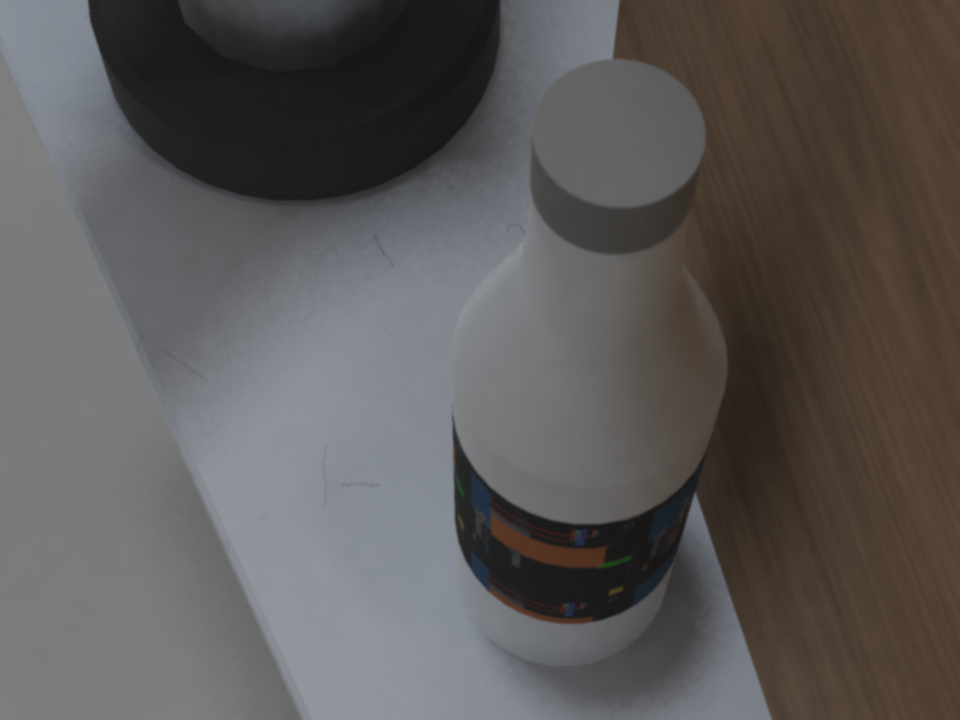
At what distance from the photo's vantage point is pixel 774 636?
0.496 metres

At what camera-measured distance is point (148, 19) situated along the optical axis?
1.889ft

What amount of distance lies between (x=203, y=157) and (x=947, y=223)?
31.0cm

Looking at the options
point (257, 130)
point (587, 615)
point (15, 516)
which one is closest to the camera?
point (587, 615)

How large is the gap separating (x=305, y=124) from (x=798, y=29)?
0.230m

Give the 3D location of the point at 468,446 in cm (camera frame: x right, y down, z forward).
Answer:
(-0.3, 1.9, 42.4)

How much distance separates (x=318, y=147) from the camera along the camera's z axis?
22.07 inches

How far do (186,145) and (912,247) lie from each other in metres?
0.296

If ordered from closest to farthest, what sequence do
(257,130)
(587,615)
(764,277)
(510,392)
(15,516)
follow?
(510,392) → (764,277) → (587,615) → (257,130) → (15,516)

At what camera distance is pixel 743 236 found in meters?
0.432

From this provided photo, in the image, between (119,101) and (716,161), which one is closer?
(716,161)

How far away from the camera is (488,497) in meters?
0.435

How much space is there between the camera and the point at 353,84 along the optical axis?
0.566m

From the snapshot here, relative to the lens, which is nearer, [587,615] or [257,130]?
[587,615]

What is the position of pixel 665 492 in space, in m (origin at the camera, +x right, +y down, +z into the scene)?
(0.041, 0.029, 0.421)

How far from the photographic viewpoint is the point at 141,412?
1369mm

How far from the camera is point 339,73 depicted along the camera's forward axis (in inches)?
22.36

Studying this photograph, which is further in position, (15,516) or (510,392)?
(15,516)

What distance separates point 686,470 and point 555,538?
0.036 metres

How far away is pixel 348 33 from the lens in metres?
0.560

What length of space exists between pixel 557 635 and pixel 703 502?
0.067m

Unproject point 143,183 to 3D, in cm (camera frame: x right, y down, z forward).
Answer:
(-10.4, -5.5, 59.2)

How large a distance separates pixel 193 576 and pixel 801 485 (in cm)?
93.2
